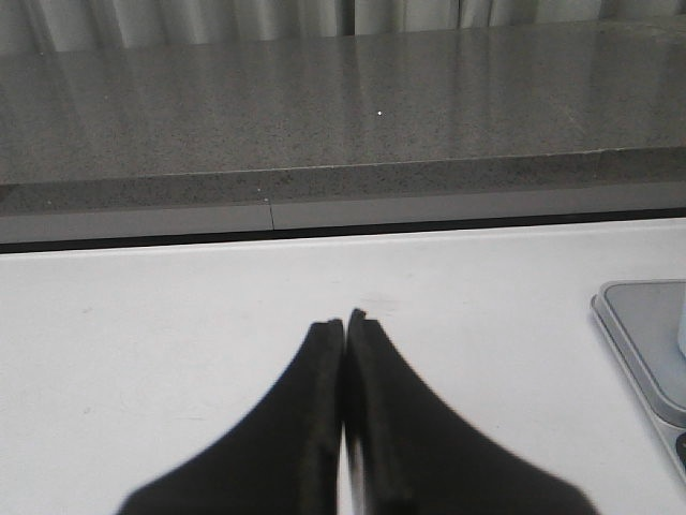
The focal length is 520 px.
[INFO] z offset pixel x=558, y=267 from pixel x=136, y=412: 127mm
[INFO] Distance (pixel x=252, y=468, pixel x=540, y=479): 35mm
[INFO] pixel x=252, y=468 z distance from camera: 65mm
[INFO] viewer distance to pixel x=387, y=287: 551mm
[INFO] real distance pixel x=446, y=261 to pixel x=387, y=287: 79mm
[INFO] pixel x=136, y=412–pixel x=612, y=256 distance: 494mm
